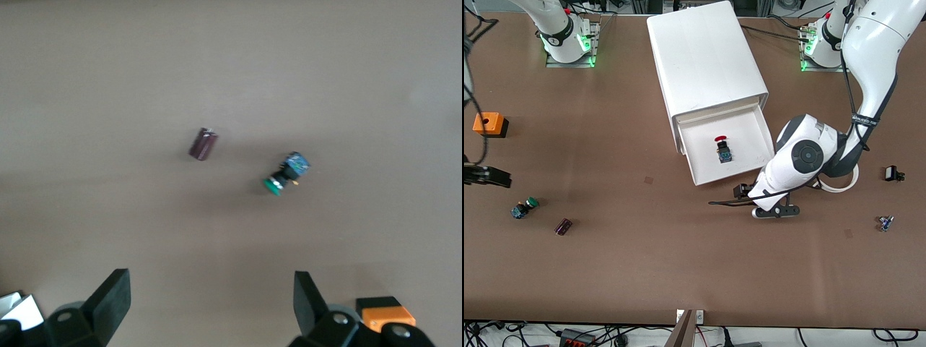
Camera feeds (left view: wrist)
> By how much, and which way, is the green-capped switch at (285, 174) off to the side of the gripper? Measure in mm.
104 right
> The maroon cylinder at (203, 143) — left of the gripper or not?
yep
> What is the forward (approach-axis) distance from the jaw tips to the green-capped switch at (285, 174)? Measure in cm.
32
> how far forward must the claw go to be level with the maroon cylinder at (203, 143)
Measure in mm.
315
